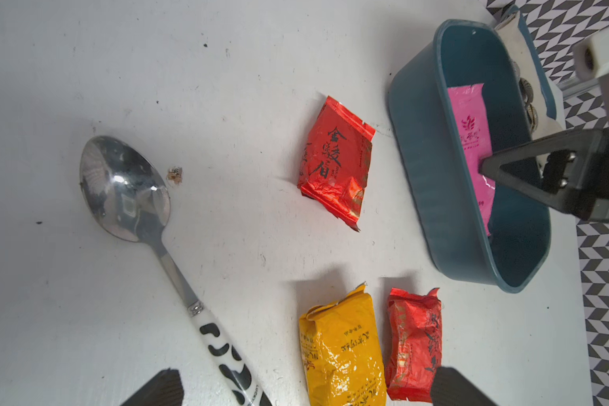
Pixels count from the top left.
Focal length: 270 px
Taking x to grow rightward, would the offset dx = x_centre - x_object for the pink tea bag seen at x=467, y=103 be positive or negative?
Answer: negative
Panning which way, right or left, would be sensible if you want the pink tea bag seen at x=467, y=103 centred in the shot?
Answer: right
